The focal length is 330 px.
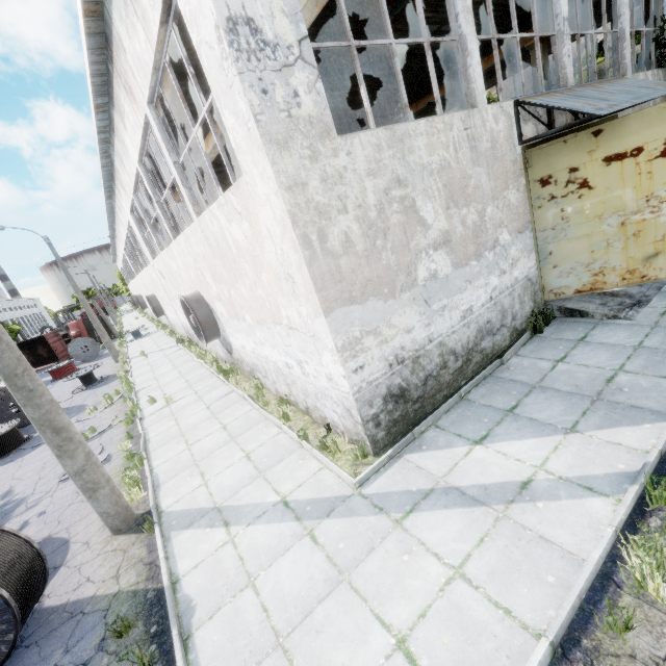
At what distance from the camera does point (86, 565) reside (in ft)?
20.1

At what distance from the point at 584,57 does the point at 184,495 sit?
28800 millimetres

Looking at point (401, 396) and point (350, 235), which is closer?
point (350, 235)

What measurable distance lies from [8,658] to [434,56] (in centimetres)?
2379

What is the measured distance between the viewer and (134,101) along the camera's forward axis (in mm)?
8352

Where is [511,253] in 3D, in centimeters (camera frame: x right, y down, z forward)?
(431, -192, 805)

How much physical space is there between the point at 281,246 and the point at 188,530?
17.7 feet

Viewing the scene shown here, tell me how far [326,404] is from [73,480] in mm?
4921

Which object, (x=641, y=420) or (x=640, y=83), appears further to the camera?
(x=640, y=83)

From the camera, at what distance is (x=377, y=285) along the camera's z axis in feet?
19.3

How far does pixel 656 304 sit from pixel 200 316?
515 inches

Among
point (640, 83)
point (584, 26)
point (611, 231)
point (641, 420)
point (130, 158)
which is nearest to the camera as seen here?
point (641, 420)

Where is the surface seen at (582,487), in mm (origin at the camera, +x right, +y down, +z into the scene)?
(3330, 2065, 4449)

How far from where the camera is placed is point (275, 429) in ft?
27.4

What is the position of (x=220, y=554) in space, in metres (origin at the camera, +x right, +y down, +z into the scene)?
(-1.82, 3.57, 5.38)

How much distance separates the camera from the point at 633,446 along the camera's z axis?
4.75 metres

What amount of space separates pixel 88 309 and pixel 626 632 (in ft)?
89.5

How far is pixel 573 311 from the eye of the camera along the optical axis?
8570mm

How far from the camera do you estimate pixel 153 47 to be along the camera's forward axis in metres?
6.01

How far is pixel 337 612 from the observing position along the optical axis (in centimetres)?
402

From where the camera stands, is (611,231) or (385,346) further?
(611,231)

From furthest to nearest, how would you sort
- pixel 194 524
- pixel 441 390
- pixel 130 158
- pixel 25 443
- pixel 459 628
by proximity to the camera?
pixel 25 443 > pixel 130 158 > pixel 441 390 > pixel 194 524 > pixel 459 628

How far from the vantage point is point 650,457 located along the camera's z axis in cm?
438
